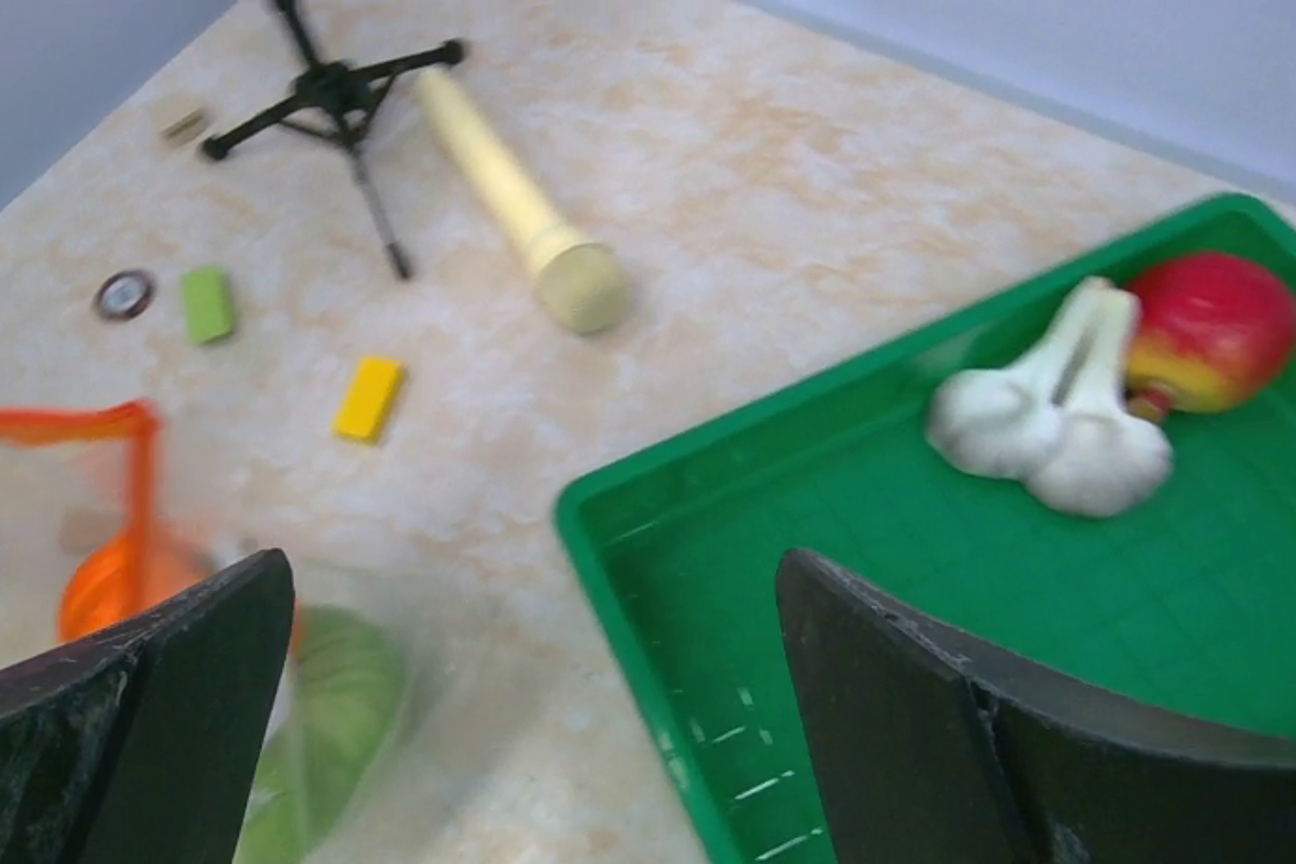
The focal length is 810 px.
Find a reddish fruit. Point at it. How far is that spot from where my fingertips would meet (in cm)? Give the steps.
Where the fingertips would meet: pixel (534, 566), depth ~ 14.9 cm
Reddish fruit: pixel (1212, 346), depth ~ 35.4 cm
Forward = object depth - fingertip depth = 35.4 - 14.9 = 20.5 cm
Right of the fingertips ~ 29.5 cm
Down from the fingertips ~ -6.8 cm
Distance = sqrt(forward**2 + right**2 + down**2) = sqrt(20.5**2 + 29.5**2 + (-6.8)**2) = 36.6 cm
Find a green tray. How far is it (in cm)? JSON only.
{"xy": [1180, 599], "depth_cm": 37.0}
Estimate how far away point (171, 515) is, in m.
0.46
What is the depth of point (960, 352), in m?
0.39
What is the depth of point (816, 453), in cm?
41.5
